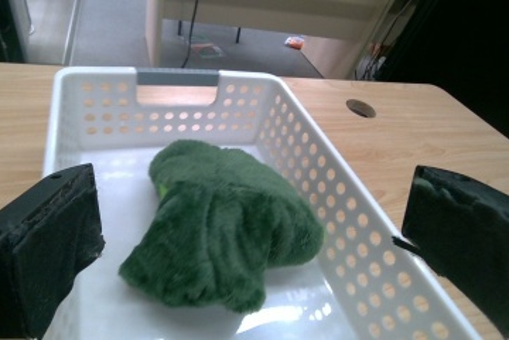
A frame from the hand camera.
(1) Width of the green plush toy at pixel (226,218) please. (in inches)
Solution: That'd be about 4.6in.
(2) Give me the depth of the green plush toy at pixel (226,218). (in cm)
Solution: It's about 20.0cm away.
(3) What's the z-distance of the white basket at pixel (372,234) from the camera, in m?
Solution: The white basket at pixel (372,234) sits about 0.210m away.
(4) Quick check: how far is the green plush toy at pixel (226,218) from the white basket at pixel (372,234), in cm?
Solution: Estimated: 10.2cm.
